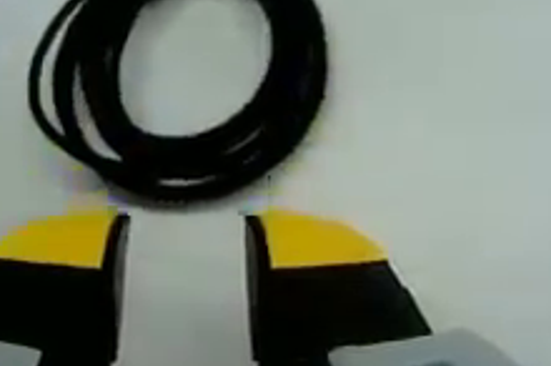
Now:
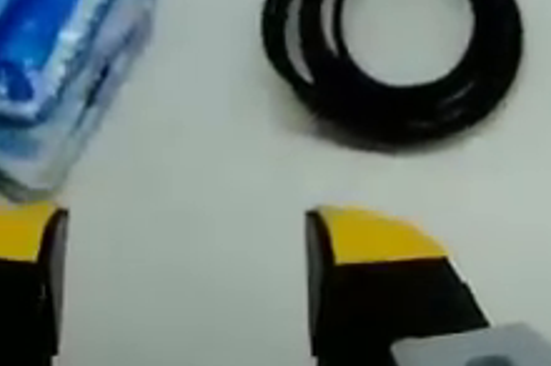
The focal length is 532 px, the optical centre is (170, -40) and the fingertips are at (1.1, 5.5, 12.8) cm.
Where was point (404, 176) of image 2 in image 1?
[197, 228]
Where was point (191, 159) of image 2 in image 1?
out of view
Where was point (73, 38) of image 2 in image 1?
out of view
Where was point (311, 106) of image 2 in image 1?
[90, 164]
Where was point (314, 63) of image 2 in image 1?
[100, 117]
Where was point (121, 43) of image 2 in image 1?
out of view
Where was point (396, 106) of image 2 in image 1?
[179, 162]
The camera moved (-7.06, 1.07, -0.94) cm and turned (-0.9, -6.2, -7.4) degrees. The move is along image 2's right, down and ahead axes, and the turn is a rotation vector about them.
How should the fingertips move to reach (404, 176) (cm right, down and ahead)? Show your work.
In image 1: (197, 228)
Lens distortion: too large to triangulate
Depth by eye ≈ 16.1 cm
Right of the camera ≈ 8.1 cm
Down from the camera ≈ 7.5 cm
From the fingertips = (right, down, depth) - fingertips = (8.1, 7.5, 16.1) - (1.1, 5.5, 12.8) = (7.0, 2.0, 3.3) cm
Between the fingers? no
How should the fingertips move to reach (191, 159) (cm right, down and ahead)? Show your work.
In image 1: out of view, so can't triangulate
Depth by eye ≈ 20.0 cm
Right of the camera ≈ 0.8 cm
Down from the camera ≈ 7.9 cm
From the fingertips = (right, down, depth) - fingertips = (0.8, 7.9, 20.0) - (1.1, 5.5, 12.8) = (-0.3, 2.4, 7.2) cm
Between the fingers? no
